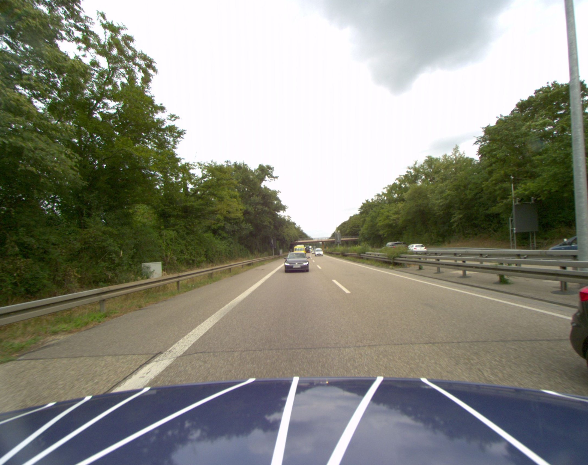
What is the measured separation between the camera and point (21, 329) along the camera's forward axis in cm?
501

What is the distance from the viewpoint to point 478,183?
34054 mm

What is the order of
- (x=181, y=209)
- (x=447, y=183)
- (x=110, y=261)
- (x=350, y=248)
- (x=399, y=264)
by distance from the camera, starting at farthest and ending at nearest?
(x=447, y=183) > (x=350, y=248) > (x=181, y=209) > (x=399, y=264) > (x=110, y=261)

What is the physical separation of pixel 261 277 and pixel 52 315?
36.0 feet

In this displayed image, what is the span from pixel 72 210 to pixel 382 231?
252ft

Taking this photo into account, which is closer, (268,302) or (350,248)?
(268,302)

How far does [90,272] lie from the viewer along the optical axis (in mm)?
9779

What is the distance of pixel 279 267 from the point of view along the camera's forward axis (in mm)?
23693

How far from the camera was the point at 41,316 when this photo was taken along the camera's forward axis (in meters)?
4.75

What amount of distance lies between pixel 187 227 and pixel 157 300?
12.3 m

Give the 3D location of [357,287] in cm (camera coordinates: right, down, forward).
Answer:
(219, 192, 837)

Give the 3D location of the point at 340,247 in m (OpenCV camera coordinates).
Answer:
(9.07, 3.02, 48.25)

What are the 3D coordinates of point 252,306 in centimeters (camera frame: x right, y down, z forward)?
(-124, 226, 740)

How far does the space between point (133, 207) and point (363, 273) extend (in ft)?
41.2

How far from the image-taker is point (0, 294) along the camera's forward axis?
6656 millimetres

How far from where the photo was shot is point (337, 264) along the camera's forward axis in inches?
745

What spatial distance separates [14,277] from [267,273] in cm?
1287

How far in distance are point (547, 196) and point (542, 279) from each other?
31.8m

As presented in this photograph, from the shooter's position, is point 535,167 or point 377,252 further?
point 535,167

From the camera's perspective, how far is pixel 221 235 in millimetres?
29572

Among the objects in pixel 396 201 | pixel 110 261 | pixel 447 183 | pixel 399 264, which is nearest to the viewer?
pixel 110 261

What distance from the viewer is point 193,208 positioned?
65.7 ft
